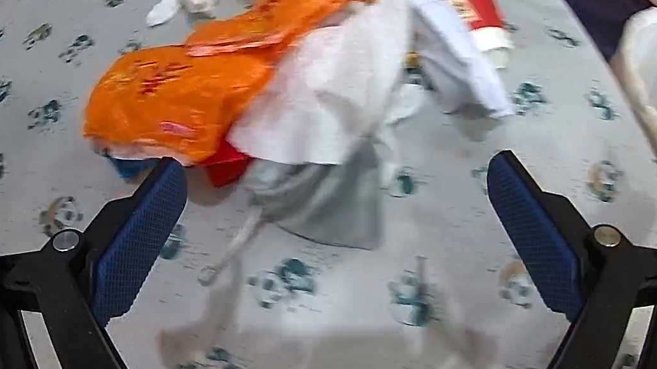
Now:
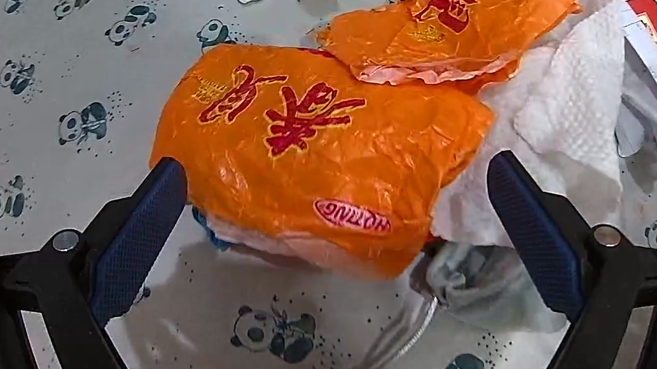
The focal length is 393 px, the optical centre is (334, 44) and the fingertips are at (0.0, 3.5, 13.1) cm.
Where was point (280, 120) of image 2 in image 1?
[147, 82]
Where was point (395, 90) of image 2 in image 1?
[210, 58]
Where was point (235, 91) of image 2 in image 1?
[129, 73]
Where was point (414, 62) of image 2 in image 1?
[223, 41]
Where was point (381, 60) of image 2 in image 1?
[205, 42]
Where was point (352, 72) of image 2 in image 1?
[187, 51]
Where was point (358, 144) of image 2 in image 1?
[180, 87]
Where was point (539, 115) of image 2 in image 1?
[319, 71]
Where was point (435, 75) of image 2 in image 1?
[233, 47]
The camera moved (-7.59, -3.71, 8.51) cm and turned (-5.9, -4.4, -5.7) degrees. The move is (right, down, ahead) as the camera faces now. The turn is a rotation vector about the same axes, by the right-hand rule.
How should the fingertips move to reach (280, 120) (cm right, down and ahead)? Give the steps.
Match in image 1: (147, 82)
Lens distortion: too large to triangulate
Depth ~ 13.7 cm
Right of the camera = (x - centre x) * depth / focal length = (280 - 334) * 13.7 / 393 = -1.9 cm
Down from the camera = (y - centre y) * depth / focal length = (120 - 44) * 13.7 / 393 = 2.6 cm
Offset = (right, down, depth) - fingertips = (-1.9, 2.6, 13.7) - (0.0, 3.5, 13.1) = (-1.9, -0.9, 0.6) cm
Between the fingers? maybe
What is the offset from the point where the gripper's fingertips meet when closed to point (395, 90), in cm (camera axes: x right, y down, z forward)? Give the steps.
Match in image 1: (210, 58)
Lens distortion: small
Corrected for the turn = (210, 58) rotated by (5.9, 4.4, 5.7) degrees = (243, 7)
Shift in x = 243 - 395 = -152 px
Pixels from centre = 243 - 334 = -91 px
Depth = (focal length * move right - pixels from centre * move ahead) / shift = (393 * (-7.59) - (-91) * 8.51) / (-152) = (-2982.87 - (-774.41)) / (-152) = -2208.46 / (-152) = 14.5 cm
Right of the camera = (x - centre x) * depth / focal length = (395 - 334) * 14.5 / 393 = 2.3 cm
Down from the camera = (y - centre y) * depth / focal length = (90 - 44) * 14.5 / 393 = 1.7 cm
Offset = (right, down, depth) - fingertips = (2.3, 1.7, 14.5) - (0.0, 3.5, 13.1) = (2.3, -1.8, 1.4) cm
Between the fingers? no
